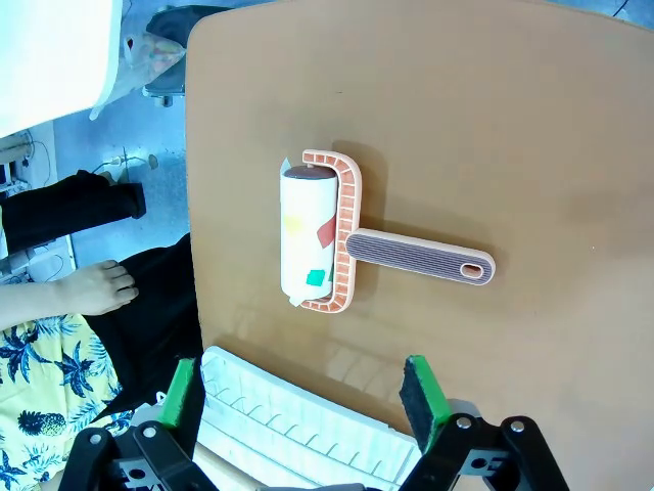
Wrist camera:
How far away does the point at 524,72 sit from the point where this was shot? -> Approximately 0.193 m
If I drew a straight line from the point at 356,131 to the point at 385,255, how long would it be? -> Approximately 0.098 m
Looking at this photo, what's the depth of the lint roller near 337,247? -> Approximately 0.286 m
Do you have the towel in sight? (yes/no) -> No
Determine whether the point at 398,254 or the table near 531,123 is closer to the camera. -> The table near 531,123
